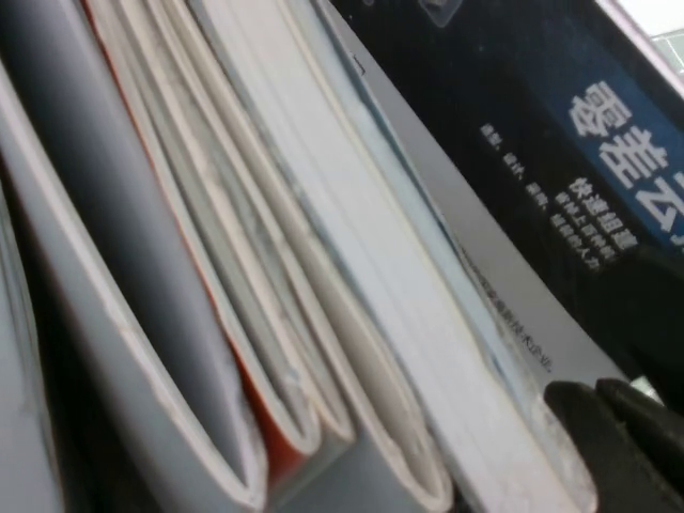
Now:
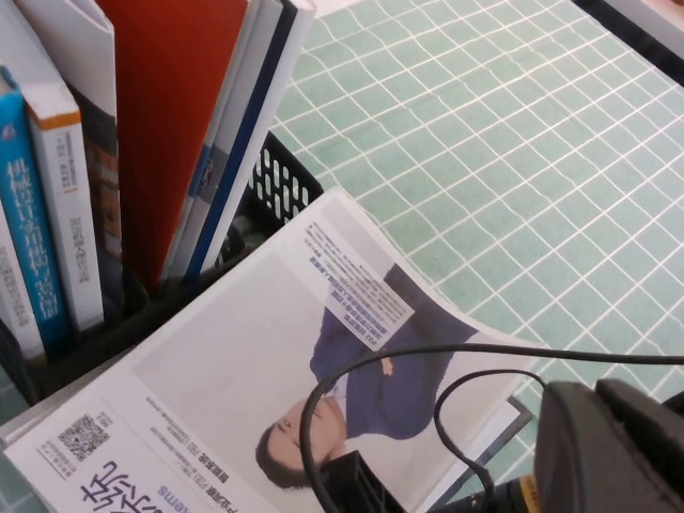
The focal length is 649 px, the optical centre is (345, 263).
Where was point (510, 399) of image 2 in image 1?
out of view
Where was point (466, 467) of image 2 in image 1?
out of view
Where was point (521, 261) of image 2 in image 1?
out of view
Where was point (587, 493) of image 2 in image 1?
on the gripper
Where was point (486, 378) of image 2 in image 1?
out of view
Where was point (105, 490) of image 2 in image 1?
out of view
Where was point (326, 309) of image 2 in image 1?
out of view
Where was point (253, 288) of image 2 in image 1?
out of view
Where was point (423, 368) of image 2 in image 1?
out of view
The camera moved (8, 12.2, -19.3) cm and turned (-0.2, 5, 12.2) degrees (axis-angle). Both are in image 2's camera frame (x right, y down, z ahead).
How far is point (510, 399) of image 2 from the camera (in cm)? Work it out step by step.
In image 1: out of view, so can't triangulate
Estimated depth ≈ 56.4 cm
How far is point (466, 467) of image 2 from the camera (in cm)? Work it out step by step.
In image 1: out of view, so can't triangulate
Estimated depth ≈ 49.8 cm
